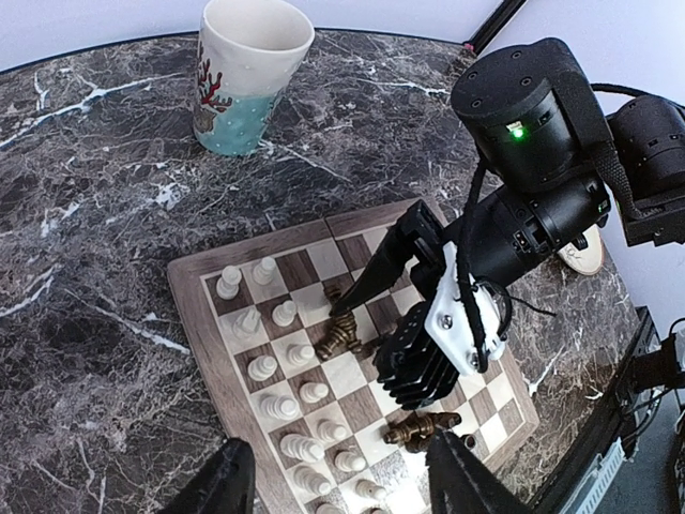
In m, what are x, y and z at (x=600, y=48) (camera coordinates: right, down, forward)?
(0.549, -0.429, 0.528)

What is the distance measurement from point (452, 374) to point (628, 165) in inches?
6.28

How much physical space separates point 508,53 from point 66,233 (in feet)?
1.134

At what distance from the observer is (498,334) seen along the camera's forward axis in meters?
0.180

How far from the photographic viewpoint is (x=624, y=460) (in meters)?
0.397

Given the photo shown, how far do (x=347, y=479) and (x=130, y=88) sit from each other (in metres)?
0.435

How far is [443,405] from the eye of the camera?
29.9 cm

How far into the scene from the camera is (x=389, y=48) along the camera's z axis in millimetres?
554

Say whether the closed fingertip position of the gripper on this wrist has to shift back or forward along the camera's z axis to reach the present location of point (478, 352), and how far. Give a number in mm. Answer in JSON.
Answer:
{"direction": "forward", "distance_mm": 68}

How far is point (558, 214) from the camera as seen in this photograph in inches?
7.42

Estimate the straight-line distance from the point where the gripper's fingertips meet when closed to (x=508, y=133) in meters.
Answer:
0.151

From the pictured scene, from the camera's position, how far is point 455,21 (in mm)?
653

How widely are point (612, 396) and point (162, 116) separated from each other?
28.75 inches

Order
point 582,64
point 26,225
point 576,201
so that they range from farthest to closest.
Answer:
1. point 582,64
2. point 26,225
3. point 576,201

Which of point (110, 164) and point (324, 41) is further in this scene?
point (324, 41)

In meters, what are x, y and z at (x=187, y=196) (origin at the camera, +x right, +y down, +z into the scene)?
(-0.133, -0.056, 0.314)

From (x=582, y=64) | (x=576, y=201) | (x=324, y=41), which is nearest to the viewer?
(x=576, y=201)

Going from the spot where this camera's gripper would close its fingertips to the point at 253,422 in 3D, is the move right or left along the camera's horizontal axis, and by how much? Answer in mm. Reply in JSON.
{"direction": "left", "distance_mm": 59}

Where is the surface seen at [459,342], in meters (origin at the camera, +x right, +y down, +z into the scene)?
(0.058, 0.038, 0.159)

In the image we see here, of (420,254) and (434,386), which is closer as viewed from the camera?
(434,386)

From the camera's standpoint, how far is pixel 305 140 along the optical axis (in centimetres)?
39.3

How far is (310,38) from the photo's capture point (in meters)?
0.255

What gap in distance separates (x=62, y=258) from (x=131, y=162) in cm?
11.2

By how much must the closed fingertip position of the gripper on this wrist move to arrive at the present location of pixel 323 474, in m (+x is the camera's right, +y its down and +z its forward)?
(-0.010, 0.106, 0.148)

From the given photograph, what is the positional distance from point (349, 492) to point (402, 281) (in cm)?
19.0

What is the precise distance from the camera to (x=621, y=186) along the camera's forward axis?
152mm

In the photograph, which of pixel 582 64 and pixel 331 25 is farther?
pixel 582 64
